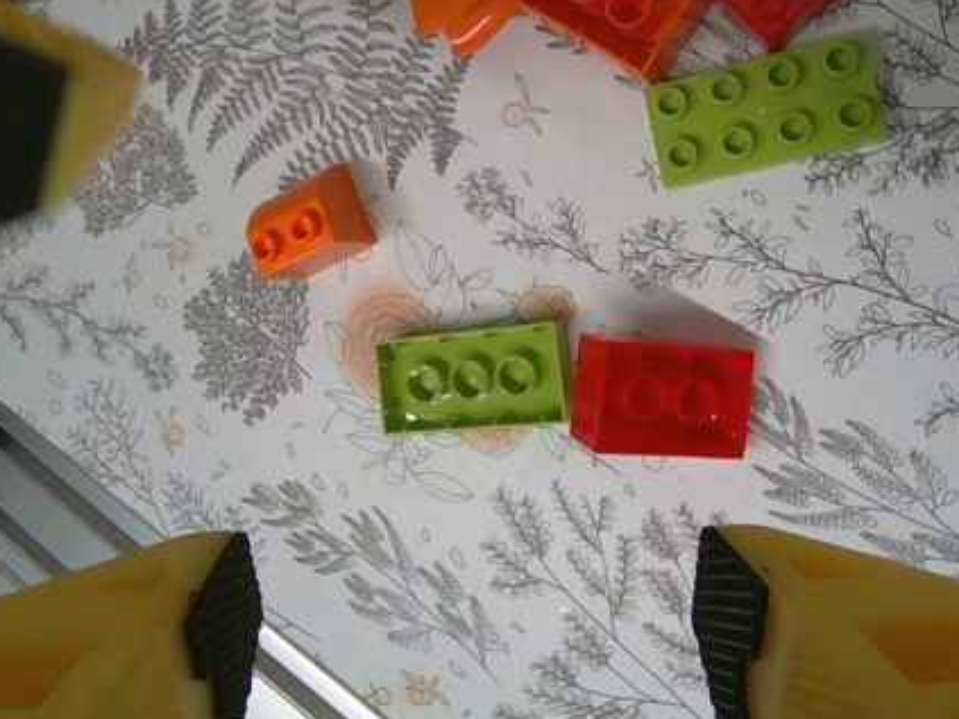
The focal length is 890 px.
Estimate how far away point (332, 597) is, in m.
0.313
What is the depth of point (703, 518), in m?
0.266
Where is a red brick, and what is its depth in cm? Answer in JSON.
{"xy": [660, 393], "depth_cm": 25.2}
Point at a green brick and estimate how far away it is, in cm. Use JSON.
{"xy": [762, 110], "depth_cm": 25.6}
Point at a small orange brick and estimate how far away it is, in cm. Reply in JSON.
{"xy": [307, 230], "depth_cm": 29.3}
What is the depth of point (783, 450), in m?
0.258
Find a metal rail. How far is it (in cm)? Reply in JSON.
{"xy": [30, 506], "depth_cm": 36.9}
